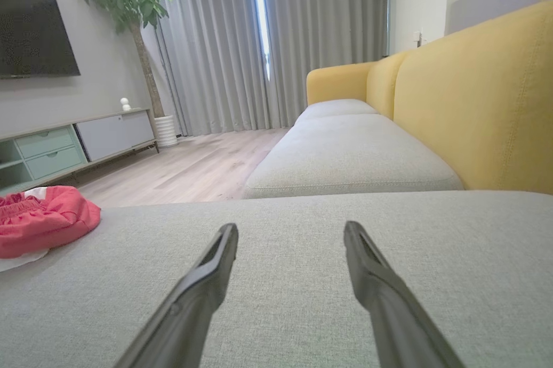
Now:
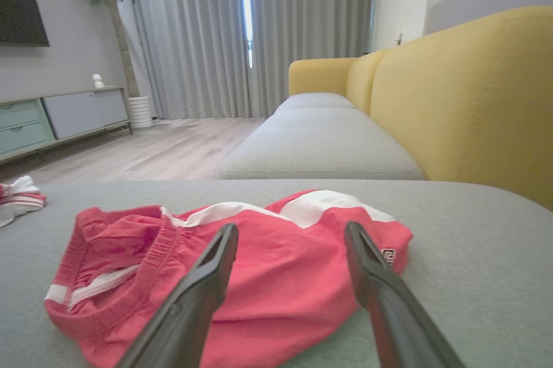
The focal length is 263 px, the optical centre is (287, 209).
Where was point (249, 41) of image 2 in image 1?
[266, 55]
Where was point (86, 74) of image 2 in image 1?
[114, 98]
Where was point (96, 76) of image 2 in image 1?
[123, 100]
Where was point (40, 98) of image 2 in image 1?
[73, 124]
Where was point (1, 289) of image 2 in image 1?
[36, 330]
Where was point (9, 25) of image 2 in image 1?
[42, 57]
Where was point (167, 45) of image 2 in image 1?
[188, 65]
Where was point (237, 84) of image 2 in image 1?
[256, 97]
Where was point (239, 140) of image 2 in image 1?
[261, 152]
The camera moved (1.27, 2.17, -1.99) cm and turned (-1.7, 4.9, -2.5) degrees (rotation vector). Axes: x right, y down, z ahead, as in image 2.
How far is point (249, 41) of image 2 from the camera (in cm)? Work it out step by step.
Match in image 1: (266, 55)
Lens distortion: small
Without the rotation = (266, 55) rotated by (1.7, -4.9, 2.5) degrees = (250, 41)
Parallax in x = 250 - 249 = 1 px, too small to triangulate
Estimated depth ≈ 333.7 cm
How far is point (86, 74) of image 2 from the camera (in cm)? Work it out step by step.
Match in image 1: (114, 98)
Lens distortion: too large to triangulate
Estimated depth ≈ 264.2 cm
